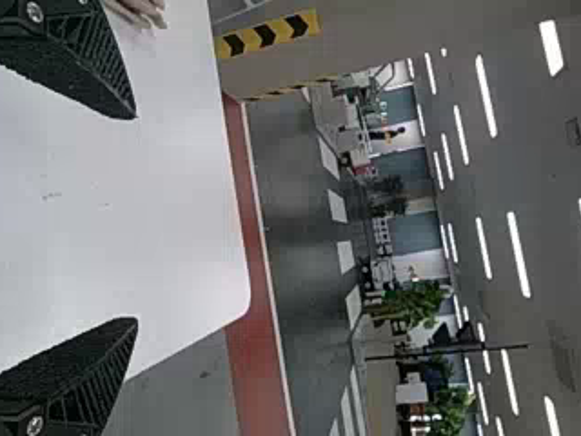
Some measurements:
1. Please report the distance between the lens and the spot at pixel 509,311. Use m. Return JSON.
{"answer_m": 6.949}
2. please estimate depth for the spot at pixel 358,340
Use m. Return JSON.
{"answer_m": 6.693}
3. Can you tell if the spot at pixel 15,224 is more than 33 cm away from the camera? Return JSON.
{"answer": false}
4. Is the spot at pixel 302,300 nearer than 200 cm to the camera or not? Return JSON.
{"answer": false}
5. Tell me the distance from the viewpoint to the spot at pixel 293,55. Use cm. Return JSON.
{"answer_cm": 246.0}
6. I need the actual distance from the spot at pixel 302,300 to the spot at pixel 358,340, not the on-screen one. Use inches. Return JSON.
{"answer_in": 123.6}
